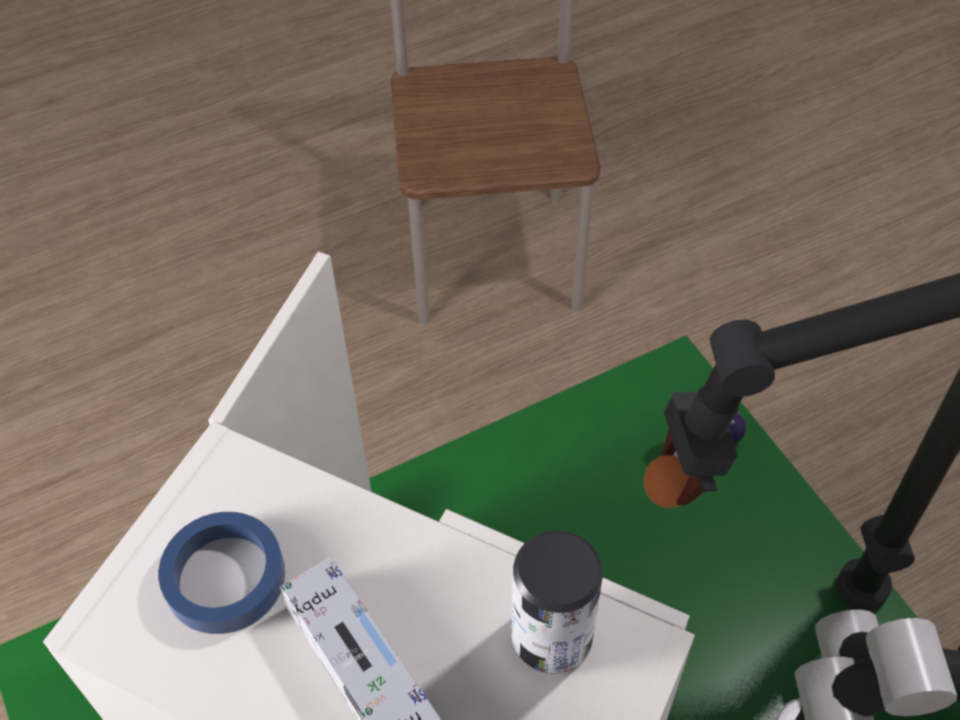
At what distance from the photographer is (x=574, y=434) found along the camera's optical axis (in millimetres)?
1895

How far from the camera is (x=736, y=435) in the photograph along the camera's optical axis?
1841 millimetres

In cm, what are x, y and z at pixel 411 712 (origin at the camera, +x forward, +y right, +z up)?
(86.0, -5.1, -26.4)

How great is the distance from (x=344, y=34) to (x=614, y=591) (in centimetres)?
286.7

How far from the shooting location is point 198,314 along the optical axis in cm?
285.5

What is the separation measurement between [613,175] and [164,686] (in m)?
2.422

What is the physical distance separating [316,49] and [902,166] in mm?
1731

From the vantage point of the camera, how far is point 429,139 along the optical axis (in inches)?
100.52

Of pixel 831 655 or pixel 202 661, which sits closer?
pixel 202 661

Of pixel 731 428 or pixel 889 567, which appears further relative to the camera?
pixel 731 428

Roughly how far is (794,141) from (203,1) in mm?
1873

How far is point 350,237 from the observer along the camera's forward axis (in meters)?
3.005

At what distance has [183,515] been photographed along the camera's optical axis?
39.70 inches

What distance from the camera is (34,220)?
305.8cm

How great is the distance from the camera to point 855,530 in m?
2.469

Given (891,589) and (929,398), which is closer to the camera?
(891,589)

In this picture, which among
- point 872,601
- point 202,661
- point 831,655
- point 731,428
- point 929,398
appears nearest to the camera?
point 202,661

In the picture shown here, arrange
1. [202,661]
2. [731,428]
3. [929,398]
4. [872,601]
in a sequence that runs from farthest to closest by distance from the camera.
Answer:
1. [929,398]
2. [731,428]
3. [872,601]
4. [202,661]

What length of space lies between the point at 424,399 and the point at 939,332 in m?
1.259

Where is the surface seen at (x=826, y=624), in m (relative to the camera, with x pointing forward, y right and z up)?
(1.543, 0.465, -0.355)

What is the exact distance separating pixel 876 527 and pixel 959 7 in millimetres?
2542

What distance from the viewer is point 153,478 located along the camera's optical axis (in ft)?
8.435

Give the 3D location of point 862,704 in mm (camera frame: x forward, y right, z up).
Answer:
(1400, 466, -420)
